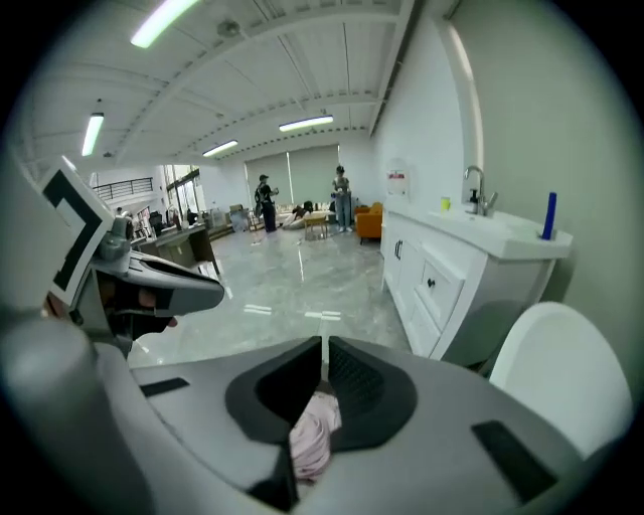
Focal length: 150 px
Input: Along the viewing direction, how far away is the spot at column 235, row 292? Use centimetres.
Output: 159.6 centimetres
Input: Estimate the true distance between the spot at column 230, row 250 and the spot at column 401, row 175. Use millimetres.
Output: 3546 millimetres
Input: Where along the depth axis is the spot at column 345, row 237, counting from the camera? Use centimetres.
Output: 326.3 centimetres
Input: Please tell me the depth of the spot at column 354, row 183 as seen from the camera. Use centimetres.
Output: 445.9 centimetres
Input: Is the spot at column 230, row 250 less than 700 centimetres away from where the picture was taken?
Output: yep
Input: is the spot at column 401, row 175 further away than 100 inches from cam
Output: nope
